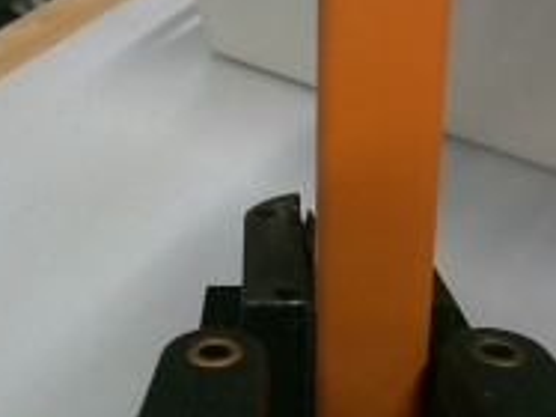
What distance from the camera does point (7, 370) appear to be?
0.804 ft

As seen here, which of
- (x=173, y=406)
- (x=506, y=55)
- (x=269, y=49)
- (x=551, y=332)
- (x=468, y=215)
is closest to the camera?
(x=173, y=406)

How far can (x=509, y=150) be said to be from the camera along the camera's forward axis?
283 mm

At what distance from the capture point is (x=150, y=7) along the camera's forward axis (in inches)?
17.16

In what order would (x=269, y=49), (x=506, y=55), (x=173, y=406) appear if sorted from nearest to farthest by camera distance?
(x=173, y=406) → (x=506, y=55) → (x=269, y=49)

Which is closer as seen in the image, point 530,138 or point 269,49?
point 530,138

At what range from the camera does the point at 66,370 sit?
24.1 cm

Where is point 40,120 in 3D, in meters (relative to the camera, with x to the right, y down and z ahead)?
(-0.134, -0.049, 0.361)

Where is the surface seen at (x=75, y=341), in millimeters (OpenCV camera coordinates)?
(-80, 52, 251)

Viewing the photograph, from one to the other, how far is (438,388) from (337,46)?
0.04 metres

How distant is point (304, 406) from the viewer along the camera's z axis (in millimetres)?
86

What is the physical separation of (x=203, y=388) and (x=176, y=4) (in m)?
0.40

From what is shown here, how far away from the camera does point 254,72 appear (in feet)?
1.20

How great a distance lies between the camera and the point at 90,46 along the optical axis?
0.41 meters

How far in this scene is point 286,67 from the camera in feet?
1.12

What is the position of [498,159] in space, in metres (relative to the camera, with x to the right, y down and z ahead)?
(0.098, -0.022, 0.291)

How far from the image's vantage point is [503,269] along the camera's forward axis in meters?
0.25

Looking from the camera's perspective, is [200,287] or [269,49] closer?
[200,287]

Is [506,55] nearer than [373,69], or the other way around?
[373,69]

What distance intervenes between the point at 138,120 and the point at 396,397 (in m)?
0.29

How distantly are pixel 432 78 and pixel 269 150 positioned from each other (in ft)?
0.80

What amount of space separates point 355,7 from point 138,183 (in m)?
0.25

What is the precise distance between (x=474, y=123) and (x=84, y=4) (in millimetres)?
337
